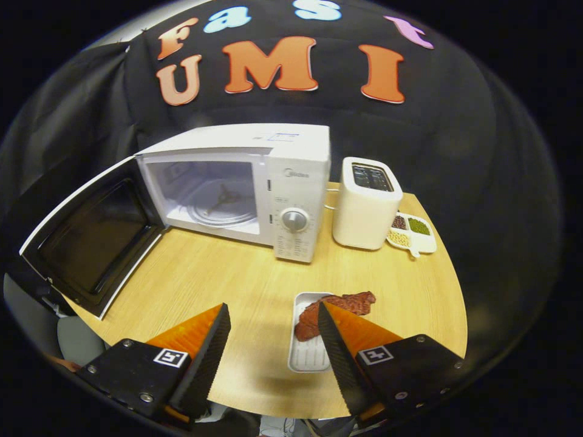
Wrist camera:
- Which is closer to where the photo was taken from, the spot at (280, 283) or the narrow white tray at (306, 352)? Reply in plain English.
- The narrow white tray at (306, 352) is closer.
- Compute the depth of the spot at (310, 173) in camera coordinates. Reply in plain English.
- Somewhere near 10.0 inches.
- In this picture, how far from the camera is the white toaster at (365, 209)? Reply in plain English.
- 13.9 inches or so.
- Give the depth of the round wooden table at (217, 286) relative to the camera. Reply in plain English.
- Roughly 13.4 inches.
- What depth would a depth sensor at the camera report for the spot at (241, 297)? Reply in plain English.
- The depth is 12.7 inches.
